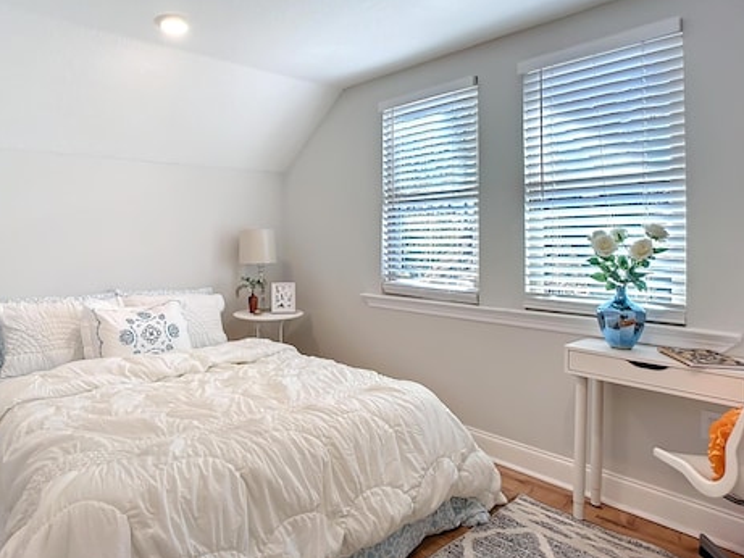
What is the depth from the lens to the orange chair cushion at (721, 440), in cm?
174.3
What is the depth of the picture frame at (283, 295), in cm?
397.5
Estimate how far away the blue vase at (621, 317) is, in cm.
224.8
